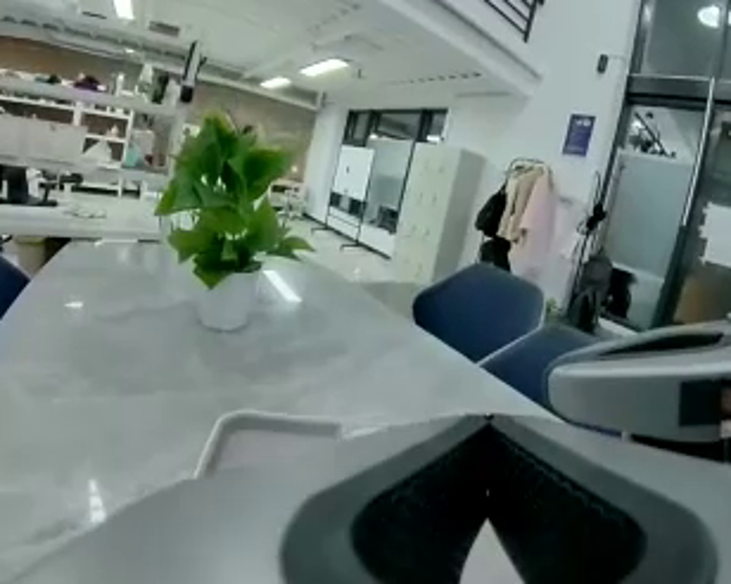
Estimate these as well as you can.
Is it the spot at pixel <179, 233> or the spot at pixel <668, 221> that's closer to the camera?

The spot at pixel <179, 233>.

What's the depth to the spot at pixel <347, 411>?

0.44 meters.

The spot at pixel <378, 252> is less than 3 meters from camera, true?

No.

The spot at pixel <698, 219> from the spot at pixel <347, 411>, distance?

3.63 meters.

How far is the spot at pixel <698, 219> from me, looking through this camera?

2.30 meters.

